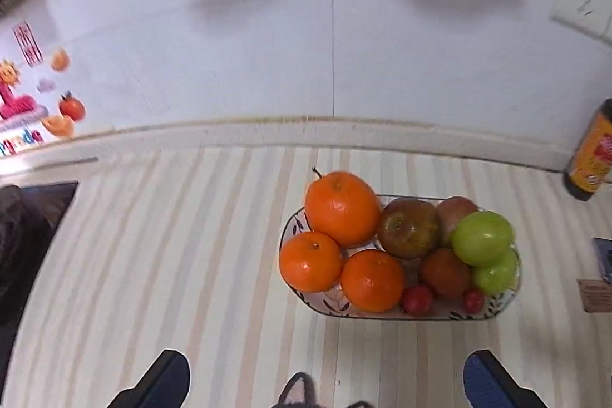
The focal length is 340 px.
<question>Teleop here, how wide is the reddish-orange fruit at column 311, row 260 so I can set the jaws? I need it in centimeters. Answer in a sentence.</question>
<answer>The real width of the reddish-orange fruit at column 311, row 260 is roughly 6.1 centimeters.</answer>
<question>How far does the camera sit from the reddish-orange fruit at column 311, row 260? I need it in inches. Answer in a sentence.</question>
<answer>From the viewpoint of this photo, the reddish-orange fruit at column 311, row 260 is 12.8 inches away.</answer>
